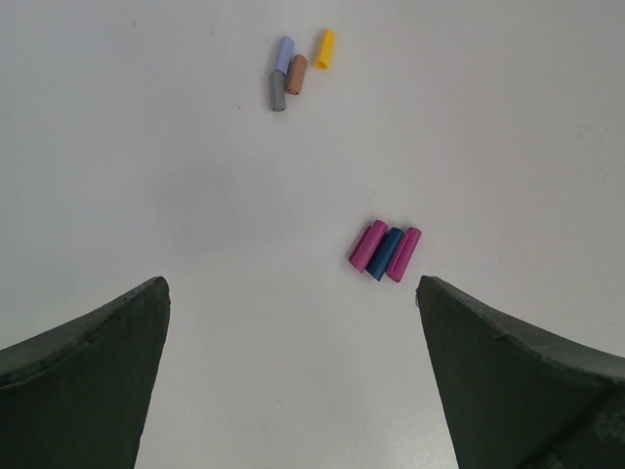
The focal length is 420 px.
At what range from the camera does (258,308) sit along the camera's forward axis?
32.0cm

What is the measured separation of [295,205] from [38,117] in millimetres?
236

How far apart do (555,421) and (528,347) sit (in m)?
0.016

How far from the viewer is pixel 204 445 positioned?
30.5cm

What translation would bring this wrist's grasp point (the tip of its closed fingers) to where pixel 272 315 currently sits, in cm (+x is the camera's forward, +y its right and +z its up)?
(16.9, -2.4, -4.3)

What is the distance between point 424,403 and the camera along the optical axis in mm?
305

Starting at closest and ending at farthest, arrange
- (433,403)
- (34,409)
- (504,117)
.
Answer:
(34,409) < (433,403) < (504,117)

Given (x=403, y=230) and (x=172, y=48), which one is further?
(x=172, y=48)

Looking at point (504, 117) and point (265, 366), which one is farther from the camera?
point (504, 117)

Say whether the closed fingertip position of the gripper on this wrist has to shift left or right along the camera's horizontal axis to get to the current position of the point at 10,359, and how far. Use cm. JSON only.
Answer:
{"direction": "left", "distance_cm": 5.1}

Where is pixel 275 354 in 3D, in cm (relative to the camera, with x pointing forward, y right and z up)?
(31.4, -2.8, -9.0)

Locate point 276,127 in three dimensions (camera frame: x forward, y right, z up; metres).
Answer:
(0.343, -0.029, 0.087)

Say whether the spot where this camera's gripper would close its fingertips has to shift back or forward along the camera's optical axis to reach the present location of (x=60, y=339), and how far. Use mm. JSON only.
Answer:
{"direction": "back", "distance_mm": 60}

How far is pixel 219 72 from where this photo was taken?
0.352 meters

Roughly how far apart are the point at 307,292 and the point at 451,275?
0.360 ft

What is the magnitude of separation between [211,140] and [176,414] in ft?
0.709

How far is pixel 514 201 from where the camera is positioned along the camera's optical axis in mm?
326

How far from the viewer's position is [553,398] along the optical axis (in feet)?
0.238

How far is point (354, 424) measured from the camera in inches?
11.96

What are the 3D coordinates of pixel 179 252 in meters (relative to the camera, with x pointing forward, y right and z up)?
(0.329, -0.106, -0.014)

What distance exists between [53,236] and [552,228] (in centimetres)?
39.4

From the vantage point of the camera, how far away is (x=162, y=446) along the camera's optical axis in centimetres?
30.5

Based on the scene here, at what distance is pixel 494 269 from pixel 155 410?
27.6 cm

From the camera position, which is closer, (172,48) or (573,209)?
(573,209)

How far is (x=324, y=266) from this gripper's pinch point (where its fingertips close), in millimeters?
175

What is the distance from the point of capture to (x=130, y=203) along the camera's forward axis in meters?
0.337

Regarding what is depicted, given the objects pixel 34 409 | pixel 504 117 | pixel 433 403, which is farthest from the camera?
pixel 504 117
